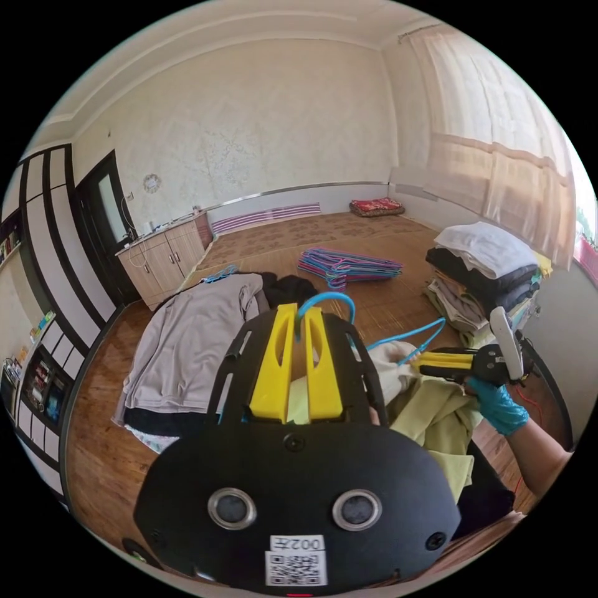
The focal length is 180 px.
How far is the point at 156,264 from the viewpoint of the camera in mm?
1462

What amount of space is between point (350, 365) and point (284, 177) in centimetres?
206.2

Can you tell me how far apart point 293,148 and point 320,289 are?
172.0 cm

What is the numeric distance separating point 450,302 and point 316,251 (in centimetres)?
60.5

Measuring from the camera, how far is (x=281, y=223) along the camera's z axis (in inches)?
69.11

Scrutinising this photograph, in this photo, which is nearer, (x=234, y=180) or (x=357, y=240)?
(x=357, y=240)

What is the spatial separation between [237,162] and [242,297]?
5.651 ft

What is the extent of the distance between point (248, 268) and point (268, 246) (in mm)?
330

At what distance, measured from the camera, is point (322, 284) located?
74.2cm

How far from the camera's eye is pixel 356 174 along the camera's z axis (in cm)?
166.6

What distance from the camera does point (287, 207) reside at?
1.790m

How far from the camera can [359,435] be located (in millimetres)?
46

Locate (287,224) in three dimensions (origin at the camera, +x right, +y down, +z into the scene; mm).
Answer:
(-143, -800, 1678)

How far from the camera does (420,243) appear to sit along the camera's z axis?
1007 millimetres

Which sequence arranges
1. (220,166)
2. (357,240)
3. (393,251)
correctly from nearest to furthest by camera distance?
(393,251)
(357,240)
(220,166)

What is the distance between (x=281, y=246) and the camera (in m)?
1.180

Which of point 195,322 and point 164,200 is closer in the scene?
point 195,322

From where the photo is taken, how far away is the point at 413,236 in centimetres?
111.7

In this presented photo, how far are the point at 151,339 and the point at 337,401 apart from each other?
70.3cm

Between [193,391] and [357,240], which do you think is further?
[357,240]

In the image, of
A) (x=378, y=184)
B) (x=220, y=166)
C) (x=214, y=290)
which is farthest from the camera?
(x=378, y=184)

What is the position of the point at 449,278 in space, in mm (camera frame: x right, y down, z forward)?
(469, -78, 437)

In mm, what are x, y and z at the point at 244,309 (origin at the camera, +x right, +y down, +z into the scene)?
(-189, 19, 565)
